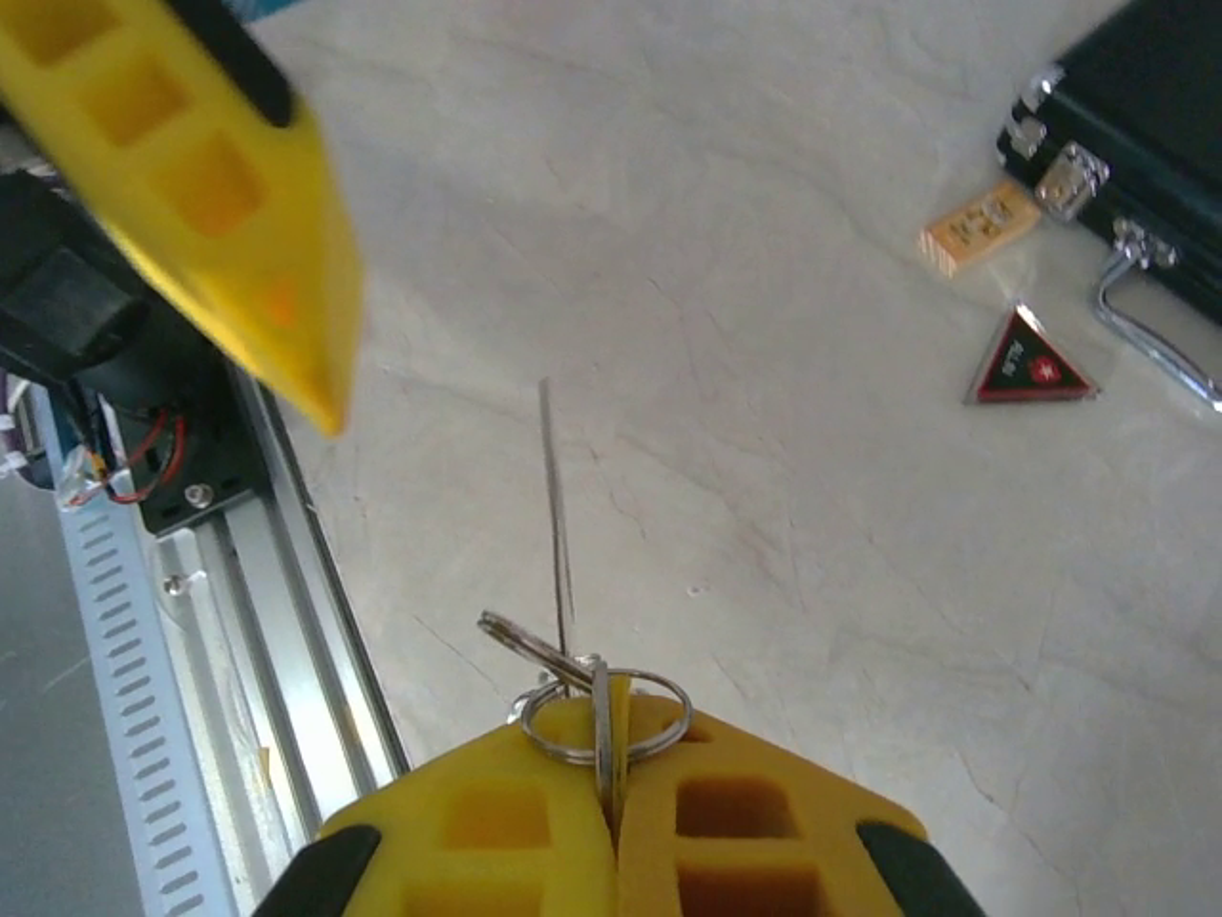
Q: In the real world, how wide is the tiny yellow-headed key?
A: My estimate is 1.3 in.
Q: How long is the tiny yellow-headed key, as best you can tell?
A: Probably 2.6 in.
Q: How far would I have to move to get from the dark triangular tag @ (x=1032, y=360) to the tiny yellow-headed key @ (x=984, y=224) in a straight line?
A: Roughly 3.3 in in a straight line.
